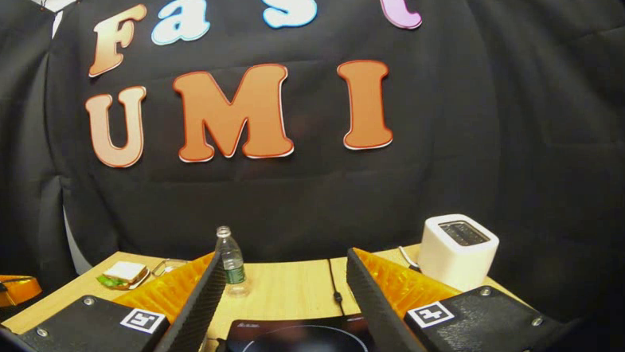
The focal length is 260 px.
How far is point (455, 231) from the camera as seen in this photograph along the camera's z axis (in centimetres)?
53.1

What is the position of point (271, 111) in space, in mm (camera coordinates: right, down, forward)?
(-127, -225, 761)

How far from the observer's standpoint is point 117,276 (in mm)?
525

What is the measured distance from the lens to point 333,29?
72.4cm

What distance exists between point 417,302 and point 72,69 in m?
1.256

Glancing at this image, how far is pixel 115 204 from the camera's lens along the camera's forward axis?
745 millimetres

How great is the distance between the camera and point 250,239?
0.837m

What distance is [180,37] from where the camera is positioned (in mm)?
668

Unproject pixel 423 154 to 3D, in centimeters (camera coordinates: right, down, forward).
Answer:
(38.5, -7.1, 82.3)

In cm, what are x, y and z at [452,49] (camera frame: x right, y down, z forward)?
(56.3, -51.5, 75.8)

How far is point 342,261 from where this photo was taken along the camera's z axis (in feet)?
2.523

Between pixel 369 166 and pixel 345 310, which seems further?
pixel 369 166

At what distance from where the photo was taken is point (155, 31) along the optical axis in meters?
0.647

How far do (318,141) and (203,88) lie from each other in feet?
1.391

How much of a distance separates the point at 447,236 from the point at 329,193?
0.417 m

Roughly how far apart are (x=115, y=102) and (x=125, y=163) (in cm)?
26.2

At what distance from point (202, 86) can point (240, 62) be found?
0.509ft

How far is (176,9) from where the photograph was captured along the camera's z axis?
2.094ft

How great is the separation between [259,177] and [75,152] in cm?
72.7

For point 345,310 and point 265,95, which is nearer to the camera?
point 345,310
